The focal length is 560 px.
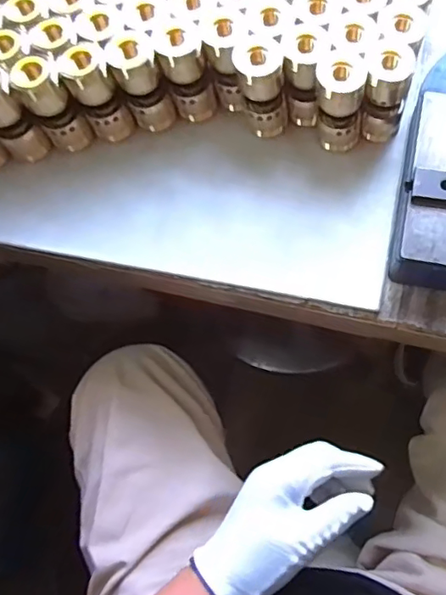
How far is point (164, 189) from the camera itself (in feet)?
1.81

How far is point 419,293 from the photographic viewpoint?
1.591 ft

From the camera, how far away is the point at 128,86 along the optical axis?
1.713 feet

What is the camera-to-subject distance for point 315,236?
511 mm

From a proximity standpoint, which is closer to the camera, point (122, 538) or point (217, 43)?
point (217, 43)

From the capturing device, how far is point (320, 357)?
1198 millimetres

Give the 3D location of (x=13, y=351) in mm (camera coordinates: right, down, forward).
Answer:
(-464, 125, 1383)

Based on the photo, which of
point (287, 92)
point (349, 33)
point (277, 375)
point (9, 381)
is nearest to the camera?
point (349, 33)

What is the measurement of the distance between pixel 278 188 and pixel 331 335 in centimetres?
71.0

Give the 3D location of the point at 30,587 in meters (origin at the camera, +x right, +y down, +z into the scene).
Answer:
(-0.388, 0.607, 1.250)

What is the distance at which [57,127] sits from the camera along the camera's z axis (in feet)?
1.82

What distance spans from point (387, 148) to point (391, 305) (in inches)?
6.32

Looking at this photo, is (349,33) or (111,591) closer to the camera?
(349,33)

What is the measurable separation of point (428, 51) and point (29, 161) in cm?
42.1

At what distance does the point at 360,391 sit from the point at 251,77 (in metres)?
0.84

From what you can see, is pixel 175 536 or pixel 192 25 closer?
pixel 192 25

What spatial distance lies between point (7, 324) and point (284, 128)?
3.292ft

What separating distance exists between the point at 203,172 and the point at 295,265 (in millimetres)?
131

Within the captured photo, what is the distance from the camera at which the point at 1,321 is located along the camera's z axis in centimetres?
136.8

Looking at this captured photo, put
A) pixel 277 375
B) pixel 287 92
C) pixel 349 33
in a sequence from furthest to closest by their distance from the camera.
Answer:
1. pixel 277 375
2. pixel 287 92
3. pixel 349 33

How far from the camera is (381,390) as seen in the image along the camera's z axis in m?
1.17

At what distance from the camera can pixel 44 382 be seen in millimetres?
1397

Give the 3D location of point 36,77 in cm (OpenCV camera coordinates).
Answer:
(-15.3, -18.7, 51.1)
